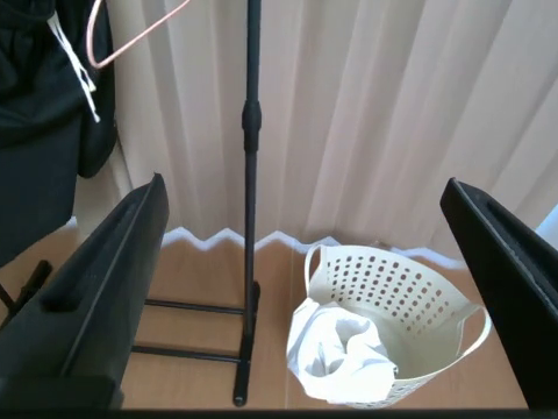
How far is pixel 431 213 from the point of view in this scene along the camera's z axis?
133.9 centimetres

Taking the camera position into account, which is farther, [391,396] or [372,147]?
[372,147]

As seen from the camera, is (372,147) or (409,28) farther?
(372,147)

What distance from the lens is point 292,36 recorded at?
0.926 m

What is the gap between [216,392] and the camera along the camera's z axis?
108.0 cm

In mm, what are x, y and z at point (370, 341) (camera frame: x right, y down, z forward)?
(220, 319, 900)

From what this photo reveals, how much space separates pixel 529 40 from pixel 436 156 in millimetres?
382

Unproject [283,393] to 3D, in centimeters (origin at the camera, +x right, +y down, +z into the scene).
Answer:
(1.2, 54.5, 109.8)

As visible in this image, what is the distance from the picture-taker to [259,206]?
1.361m

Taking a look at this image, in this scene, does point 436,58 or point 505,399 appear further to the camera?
point 505,399

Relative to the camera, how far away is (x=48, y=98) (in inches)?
24.24

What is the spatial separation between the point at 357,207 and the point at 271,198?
1.013 ft

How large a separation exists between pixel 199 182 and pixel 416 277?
2.473 ft

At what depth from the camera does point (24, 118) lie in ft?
1.943

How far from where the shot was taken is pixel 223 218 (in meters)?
1.430

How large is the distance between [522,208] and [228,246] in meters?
1.073

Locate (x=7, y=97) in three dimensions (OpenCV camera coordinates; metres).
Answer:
(-0.420, -0.174, 0.570)

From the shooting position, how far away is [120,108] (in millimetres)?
1061

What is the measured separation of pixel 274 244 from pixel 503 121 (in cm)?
88.0

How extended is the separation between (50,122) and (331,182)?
85.1cm

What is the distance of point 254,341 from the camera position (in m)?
1.196
